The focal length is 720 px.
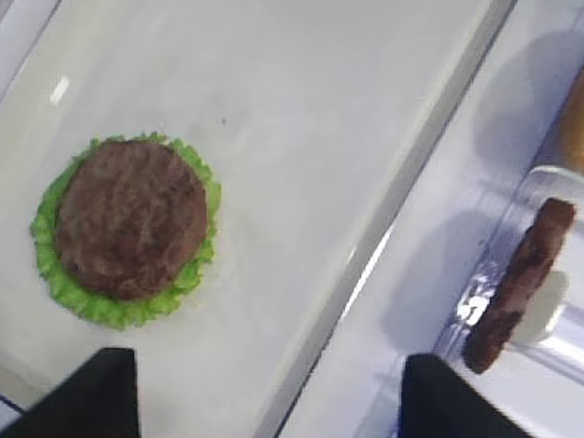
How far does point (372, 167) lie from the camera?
1.389 feet

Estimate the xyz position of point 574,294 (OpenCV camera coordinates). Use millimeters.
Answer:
(152, 41, 393)

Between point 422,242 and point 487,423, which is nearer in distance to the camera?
point 487,423

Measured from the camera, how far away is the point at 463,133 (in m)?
0.421

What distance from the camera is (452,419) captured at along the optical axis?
0.094m

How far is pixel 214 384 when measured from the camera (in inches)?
16.12

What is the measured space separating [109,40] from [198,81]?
6.8 centimetres

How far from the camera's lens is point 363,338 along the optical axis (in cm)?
40.5

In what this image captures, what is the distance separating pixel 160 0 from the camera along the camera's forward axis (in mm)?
468

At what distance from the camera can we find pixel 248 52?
1.478ft

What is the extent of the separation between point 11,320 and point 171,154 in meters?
0.146

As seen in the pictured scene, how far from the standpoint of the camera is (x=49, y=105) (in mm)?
464

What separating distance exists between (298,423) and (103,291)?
5.18 inches

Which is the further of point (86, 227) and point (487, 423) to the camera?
point (86, 227)

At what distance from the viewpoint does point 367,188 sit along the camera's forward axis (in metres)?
0.421

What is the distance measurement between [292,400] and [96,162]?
0.571 feet

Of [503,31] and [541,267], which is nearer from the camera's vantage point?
[541,267]

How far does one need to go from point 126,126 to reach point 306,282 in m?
0.152

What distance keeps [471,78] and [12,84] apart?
10.92 inches

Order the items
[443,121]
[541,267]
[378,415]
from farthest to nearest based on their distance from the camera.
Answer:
[443,121]
[378,415]
[541,267]

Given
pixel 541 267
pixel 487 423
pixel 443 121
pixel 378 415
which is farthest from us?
pixel 443 121

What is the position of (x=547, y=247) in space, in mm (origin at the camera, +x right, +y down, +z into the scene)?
(109, 12, 311)

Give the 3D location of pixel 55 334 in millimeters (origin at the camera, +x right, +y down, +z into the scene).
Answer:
(-143, 69, 430)
